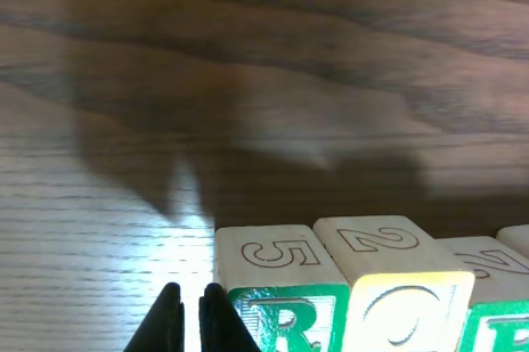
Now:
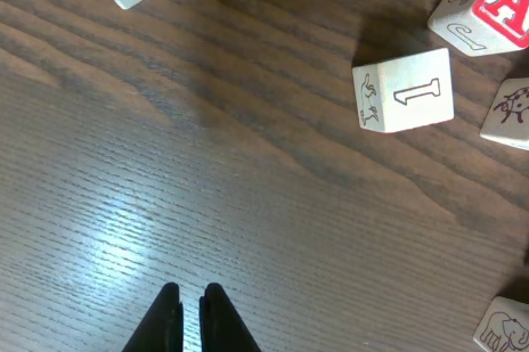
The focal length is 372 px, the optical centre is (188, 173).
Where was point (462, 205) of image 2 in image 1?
[118, 94]
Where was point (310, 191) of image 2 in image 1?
out of view
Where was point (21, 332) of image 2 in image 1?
out of view
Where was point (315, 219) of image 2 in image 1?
out of view
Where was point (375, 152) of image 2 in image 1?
out of view
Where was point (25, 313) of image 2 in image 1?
out of view
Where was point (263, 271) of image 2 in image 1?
out of view
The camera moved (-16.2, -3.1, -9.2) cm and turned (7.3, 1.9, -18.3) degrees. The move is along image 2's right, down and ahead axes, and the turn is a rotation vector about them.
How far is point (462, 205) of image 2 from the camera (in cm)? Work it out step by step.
Same point in image 1: (118, 94)
Lens distortion: small
Without the rotation = (118, 94) rotated by (-7.3, -1.9, 18.3) degrees = (128, 122)
Disparity in x = 128 − 462 = -334 px
Pixels from centre = 128 − 188 = -60 px
Depth = (focal length × move right − pixels from centre × move ahead) ÷ disparity = (372 × (-16.2) − (-60) × (-9.2)) ÷ (-334) = (-6026.4 − 552) ÷ (-334) = -6578.4 ÷ (-334) = 19.7 cm
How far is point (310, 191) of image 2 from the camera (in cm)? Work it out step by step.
Same point in image 1: out of view, so can't triangulate
Depth by eye ≈ 19.6 cm
